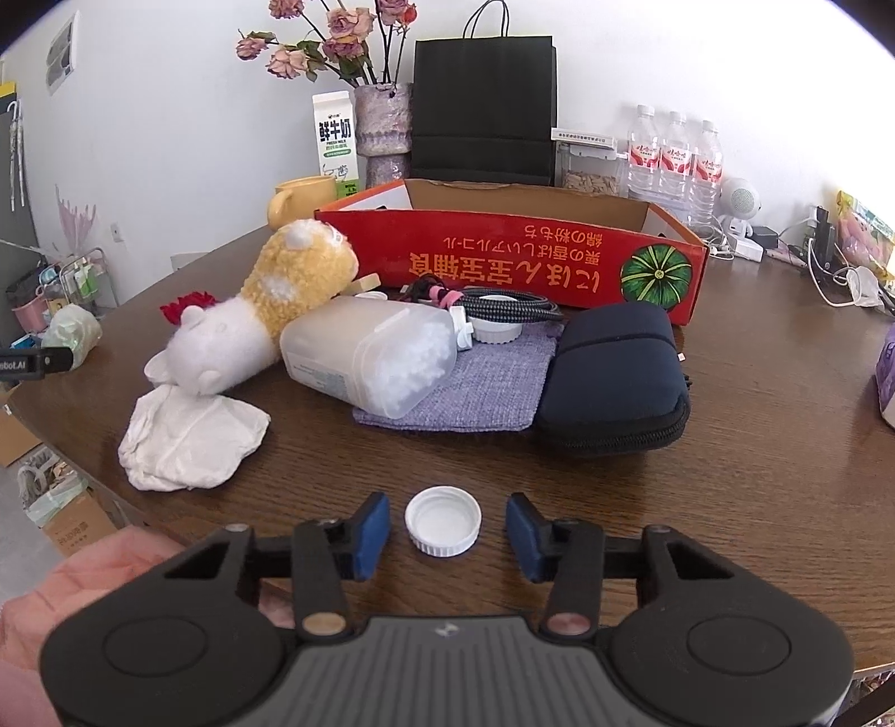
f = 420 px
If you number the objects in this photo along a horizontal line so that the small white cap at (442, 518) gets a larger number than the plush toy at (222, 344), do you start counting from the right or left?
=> Left
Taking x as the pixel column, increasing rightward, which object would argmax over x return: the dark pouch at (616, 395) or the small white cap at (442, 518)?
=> The dark pouch
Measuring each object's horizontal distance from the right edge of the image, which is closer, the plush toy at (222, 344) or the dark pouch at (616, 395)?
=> The dark pouch
